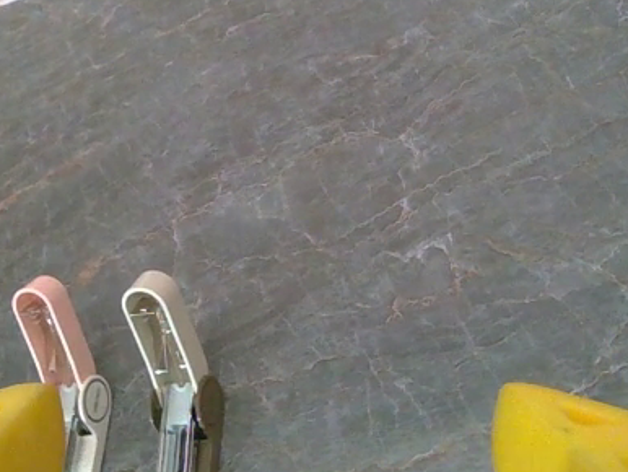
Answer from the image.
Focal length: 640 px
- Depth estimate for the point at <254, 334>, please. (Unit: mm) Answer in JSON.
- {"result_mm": 330}
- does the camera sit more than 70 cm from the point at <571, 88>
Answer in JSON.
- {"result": false}
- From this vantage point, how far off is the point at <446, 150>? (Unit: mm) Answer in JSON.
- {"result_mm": 351}
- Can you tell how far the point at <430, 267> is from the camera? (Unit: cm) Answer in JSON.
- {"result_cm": 32}
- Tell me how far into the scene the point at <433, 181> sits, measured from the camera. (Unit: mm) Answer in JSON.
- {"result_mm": 343}
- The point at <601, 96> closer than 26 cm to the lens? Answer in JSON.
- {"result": false}
